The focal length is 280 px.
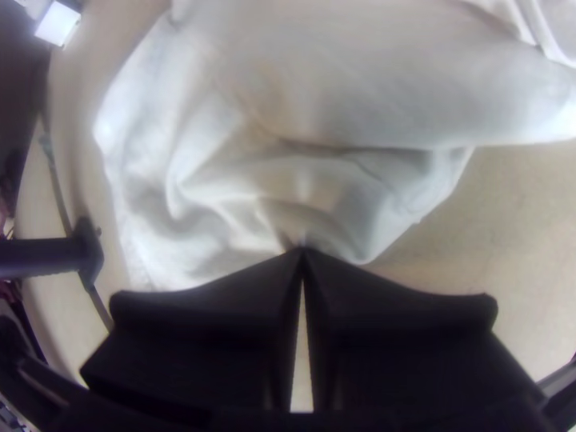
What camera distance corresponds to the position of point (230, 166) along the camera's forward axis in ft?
0.414

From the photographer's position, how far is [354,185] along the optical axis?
0.105 metres

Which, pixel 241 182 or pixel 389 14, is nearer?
pixel 389 14

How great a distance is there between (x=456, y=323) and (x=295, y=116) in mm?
98

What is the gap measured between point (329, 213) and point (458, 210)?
52 mm

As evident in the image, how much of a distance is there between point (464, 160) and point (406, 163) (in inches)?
0.90

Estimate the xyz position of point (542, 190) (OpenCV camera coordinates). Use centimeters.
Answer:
(9.8, -0.6, 7.3)

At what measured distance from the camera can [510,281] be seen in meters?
0.080

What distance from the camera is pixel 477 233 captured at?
0.085 meters

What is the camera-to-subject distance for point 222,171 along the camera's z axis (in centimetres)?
12.8

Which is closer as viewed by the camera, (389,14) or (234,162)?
(389,14)

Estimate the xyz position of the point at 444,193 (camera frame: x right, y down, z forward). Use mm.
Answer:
(58, -7, 90)

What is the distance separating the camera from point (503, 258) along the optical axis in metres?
0.081

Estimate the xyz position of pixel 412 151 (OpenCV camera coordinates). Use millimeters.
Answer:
(47, -24, 95)

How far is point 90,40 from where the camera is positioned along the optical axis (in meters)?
0.165

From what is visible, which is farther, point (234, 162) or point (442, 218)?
point (234, 162)

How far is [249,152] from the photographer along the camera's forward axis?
0.400 ft

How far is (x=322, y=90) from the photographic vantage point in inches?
4.04

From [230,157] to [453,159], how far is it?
9.7 centimetres

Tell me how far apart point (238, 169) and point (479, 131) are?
0.344 ft

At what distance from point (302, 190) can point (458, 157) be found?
0.064 m
